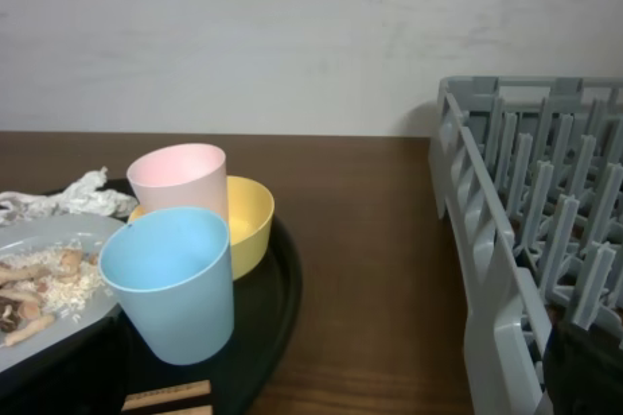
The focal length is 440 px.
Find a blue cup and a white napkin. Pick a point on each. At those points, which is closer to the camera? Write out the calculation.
Blue cup: pixel (164, 255), depth ≈ 30.2 cm
White napkin: pixel (80, 198), depth ≈ 43.4 cm
Comparison: 30.2 < 43.4
Closer to the camera: blue cup
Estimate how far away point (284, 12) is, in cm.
55.8
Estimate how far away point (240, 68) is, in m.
0.600
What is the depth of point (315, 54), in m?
0.580
